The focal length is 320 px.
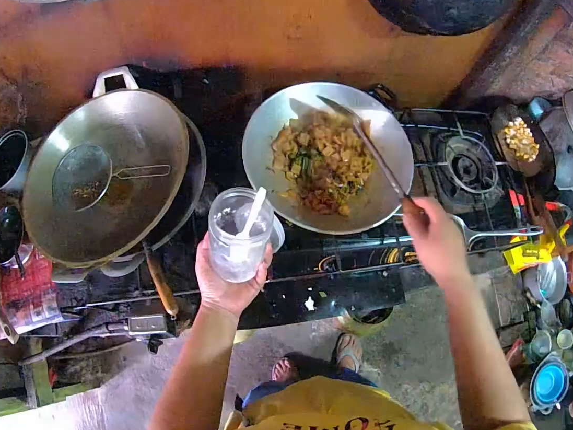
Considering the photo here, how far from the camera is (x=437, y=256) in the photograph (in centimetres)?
40.7

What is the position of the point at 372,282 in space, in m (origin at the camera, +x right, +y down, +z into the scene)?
(0.214, 0.167, 0.765)

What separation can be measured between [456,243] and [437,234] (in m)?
0.031

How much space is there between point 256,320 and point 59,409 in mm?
1462

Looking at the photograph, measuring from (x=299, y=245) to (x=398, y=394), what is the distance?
103.0 centimetres

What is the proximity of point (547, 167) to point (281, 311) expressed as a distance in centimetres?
96.9

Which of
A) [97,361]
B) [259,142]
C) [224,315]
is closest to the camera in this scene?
[224,315]

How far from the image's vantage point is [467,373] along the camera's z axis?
340 mm

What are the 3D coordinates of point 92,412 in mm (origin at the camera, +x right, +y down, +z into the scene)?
(-1051, 1041, 1249)

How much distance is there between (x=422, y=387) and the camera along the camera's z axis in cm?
123.8

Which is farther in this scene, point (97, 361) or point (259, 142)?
point (97, 361)

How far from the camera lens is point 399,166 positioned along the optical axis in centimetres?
64.9

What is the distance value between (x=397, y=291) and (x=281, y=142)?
47.6 centimetres

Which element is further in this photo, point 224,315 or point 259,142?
point 259,142

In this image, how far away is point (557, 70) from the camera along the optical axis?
0.727 meters

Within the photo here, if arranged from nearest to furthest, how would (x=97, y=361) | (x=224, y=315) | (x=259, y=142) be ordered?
(x=224, y=315) → (x=259, y=142) → (x=97, y=361)

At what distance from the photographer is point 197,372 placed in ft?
1.245

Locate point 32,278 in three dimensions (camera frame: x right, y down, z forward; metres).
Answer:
(-0.601, 0.142, 0.573)

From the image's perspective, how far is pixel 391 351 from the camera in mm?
1283

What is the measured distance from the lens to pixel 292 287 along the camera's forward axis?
29.04 inches

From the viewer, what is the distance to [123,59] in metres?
0.568

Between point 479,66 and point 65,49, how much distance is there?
1048 mm
